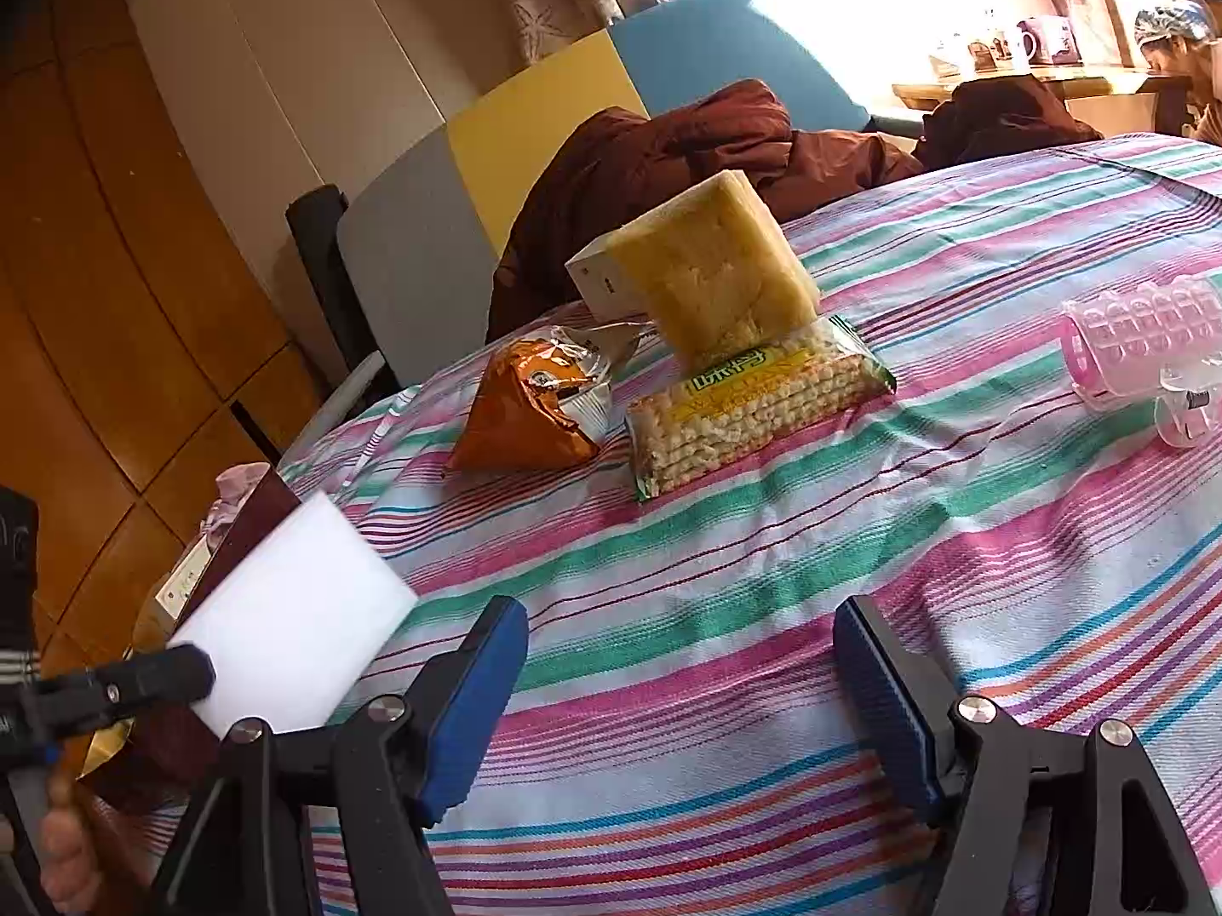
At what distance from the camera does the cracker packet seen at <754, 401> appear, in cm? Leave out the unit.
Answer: 18
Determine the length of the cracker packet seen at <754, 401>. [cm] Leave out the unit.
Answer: 10
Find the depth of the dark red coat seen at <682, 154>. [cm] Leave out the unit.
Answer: 34
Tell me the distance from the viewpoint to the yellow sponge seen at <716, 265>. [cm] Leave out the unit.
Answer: 20
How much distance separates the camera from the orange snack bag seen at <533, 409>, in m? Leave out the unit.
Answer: 0.21
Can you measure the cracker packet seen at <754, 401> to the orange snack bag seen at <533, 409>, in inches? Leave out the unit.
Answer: 4
